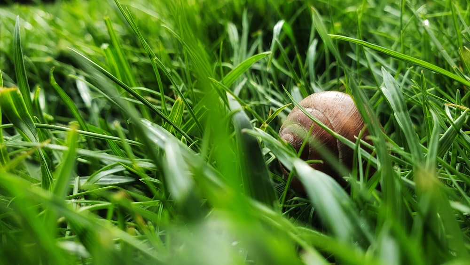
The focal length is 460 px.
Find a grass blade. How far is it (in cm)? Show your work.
Position in the image: (251, 159)
Opposite edges: (228, 93), (266, 204)
Size in the image = √((266 − 228)² + (204 − 93)²) = 117 px
Real size ≈ 3.3 cm
Depth = focal length × real size ÷ size in the image = 460 × 3.3 ÷ 117 = 13.0 cm
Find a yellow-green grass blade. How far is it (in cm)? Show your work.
Position in the image: (21, 68)
Opposite edges: (17, 17), (29, 114)
Size in the image = √((29 − 17)² + (114 − 17)²) = 98 px
Real size ≈ 3.6 cm
Depth = focal length × real size ÷ size in the image = 460 × 3.6 ÷ 98 = 16.9 cm
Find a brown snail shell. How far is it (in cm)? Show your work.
Position in the image: (331, 117)
Opposite edges: (295, 189), (342, 93)
Size in the image = √((342 − 295)² + (189 − 93)²) = 107 px
Real size ≈ 3.9 cm
Depth = focal length × real size ÷ size in the image = 460 × 3.9 ÷ 107 = 16.8 cm
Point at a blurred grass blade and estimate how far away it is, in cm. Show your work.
Position in the image: (323, 195)
Opposite edges: (258, 129), (368, 244)
Size in the image = √((368 − 258)² + (244 − 129)²) = 159 px
Real size ≈ 4.0 cm
Depth = focal length × real size ÷ size in the image = 460 × 4.0 ÷ 159 = 11.6 cm
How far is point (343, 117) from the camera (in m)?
0.164
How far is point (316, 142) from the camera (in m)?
0.162
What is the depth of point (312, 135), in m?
0.166
